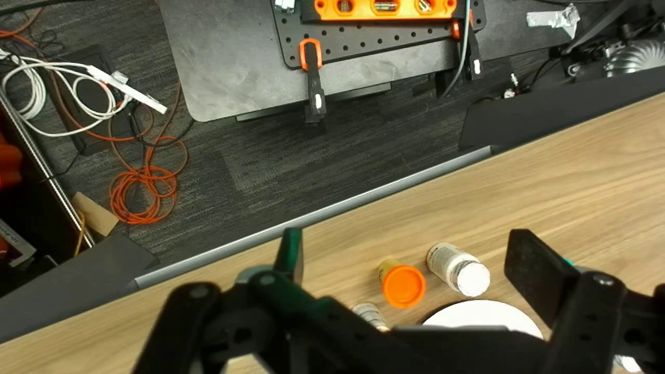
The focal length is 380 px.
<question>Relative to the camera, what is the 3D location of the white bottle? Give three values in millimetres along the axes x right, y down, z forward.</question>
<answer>[140, 93, 434]</answer>
